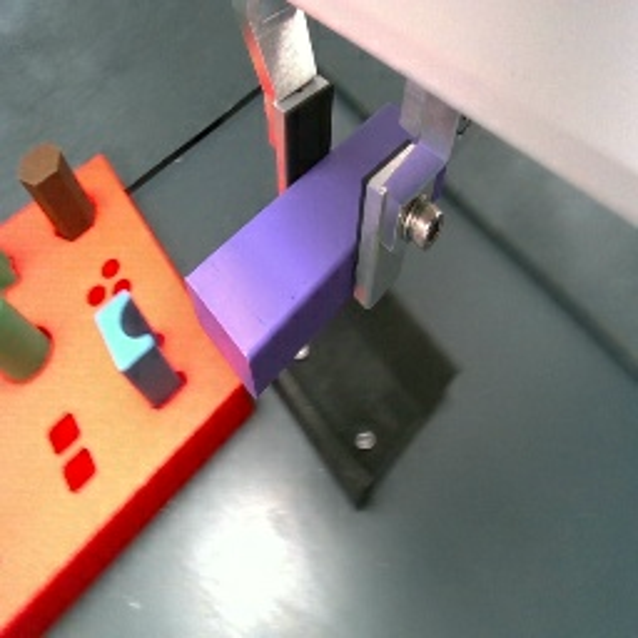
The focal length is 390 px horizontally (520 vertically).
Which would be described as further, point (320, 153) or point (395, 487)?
point (395, 487)

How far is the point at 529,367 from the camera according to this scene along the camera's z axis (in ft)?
1.061

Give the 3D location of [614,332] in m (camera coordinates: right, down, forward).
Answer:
(0.249, 0.007, 0.317)

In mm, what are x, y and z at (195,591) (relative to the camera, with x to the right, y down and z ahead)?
(-82, 144, 274)

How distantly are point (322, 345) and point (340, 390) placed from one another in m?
0.034

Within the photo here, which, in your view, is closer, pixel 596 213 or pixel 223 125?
pixel 596 213

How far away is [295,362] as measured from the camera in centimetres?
32.6

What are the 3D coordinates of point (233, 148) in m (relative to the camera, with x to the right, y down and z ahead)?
(-0.086, -0.143, 0.427)

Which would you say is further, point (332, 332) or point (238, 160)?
point (238, 160)

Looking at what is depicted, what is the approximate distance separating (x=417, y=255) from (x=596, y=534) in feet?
0.697

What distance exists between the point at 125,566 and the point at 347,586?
0.161 meters

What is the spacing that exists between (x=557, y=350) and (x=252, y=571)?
0.280 metres

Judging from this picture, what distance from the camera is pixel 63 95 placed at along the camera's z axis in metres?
0.366

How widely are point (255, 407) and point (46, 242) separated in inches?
8.16

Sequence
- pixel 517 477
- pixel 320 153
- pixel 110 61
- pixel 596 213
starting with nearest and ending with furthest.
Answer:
pixel 320 153 → pixel 517 477 → pixel 596 213 → pixel 110 61

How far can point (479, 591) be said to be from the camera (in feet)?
0.874

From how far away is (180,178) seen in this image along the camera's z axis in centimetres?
41.5

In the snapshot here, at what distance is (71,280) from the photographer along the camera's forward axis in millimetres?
314

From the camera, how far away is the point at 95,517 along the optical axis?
0.248 m

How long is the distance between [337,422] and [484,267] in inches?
7.01

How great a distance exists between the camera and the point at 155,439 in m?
0.264

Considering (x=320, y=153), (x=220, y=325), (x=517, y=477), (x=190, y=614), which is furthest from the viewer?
(x=517, y=477)

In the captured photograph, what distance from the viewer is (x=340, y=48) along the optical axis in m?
0.436
